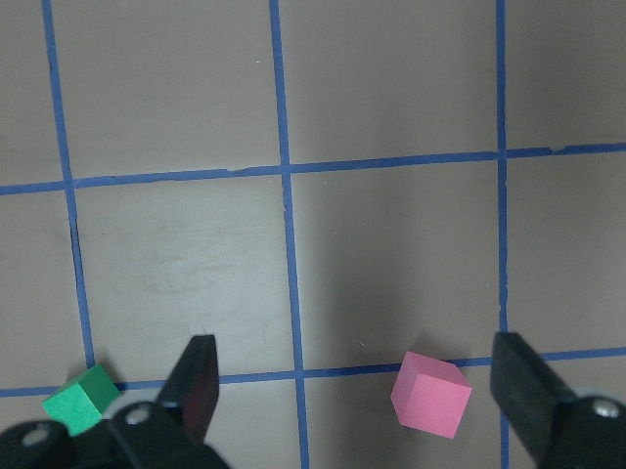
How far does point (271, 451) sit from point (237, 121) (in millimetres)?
383

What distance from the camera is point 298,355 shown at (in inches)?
20.68

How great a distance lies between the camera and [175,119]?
49.1 cm

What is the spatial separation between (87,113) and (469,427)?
558 millimetres

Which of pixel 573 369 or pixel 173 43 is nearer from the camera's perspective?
pixel 173 43

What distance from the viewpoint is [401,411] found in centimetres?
48.3

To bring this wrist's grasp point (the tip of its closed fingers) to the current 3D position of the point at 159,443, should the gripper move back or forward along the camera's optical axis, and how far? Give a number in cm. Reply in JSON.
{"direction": "back", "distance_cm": 7.0}

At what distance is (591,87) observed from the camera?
49.3cm

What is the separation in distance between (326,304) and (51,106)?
366 millimetres

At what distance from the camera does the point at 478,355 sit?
52.9cm

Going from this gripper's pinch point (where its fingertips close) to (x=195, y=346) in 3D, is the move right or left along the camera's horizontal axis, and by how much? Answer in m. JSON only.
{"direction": "left", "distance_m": 0.048}

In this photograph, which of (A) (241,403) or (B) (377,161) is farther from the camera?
(A) (241,403)

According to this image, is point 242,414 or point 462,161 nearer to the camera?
point 462,161

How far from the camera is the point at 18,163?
494 millimetres

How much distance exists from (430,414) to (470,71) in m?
0.36

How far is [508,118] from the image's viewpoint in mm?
496

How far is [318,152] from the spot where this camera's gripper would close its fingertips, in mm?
361

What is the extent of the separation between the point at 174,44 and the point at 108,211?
0.635 ft

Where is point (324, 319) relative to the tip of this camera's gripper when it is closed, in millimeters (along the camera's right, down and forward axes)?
(-8, 60, 361)

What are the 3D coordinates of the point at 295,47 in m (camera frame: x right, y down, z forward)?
(-0.027, -0.196, 0.483)

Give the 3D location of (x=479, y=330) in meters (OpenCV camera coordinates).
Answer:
(0.182, 0.112, 0.526)

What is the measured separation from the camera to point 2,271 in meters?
0.51

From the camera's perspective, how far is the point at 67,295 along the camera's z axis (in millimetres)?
513

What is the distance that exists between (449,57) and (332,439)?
45.1 centimetres

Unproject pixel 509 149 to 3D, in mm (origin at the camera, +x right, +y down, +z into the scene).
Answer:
(206, -92, 500)
